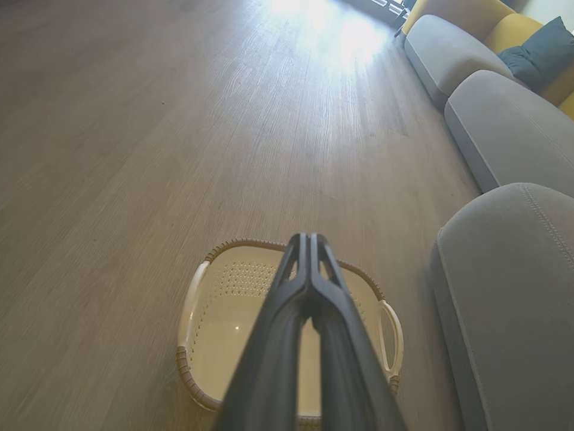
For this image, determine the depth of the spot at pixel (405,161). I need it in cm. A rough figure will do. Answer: About 111 cm.
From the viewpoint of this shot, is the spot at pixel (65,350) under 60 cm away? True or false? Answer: True.
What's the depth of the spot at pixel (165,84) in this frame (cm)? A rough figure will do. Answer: About 90 cm.
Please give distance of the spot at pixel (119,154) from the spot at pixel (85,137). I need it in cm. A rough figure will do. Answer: About 8 cm.
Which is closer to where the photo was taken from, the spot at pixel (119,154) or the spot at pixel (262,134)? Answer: The spot at pixel (119,154).
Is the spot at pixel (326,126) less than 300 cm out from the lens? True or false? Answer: True.
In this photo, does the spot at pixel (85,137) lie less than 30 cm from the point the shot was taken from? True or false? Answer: False.
